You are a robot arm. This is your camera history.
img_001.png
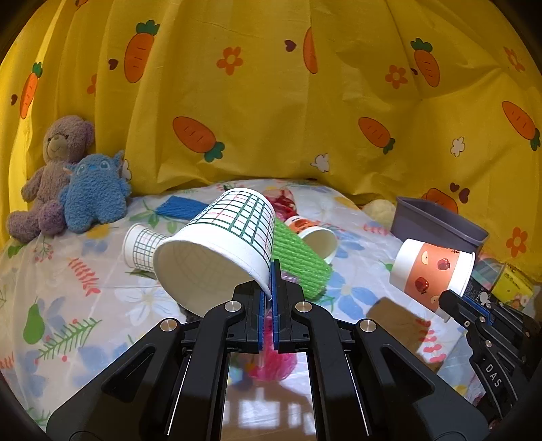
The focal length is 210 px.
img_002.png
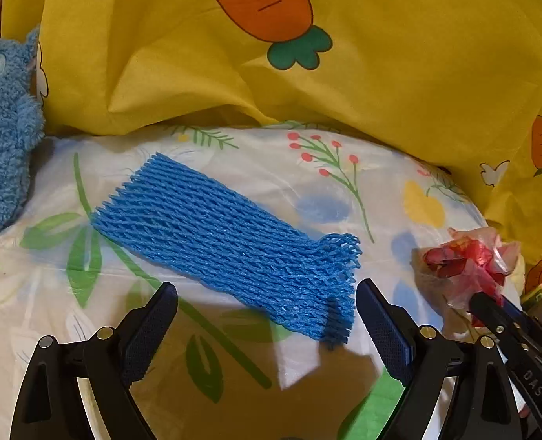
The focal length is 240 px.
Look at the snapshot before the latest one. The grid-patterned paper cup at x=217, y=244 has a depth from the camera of 8.9 cm.
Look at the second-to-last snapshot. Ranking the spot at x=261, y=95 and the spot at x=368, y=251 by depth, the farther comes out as the spot at x=261, y=95.
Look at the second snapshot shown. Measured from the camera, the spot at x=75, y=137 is 15.6 cm away.
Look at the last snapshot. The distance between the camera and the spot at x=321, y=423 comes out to 9.2 cm.
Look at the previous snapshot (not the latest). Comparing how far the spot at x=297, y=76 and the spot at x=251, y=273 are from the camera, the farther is the spot at x=297, y=76.
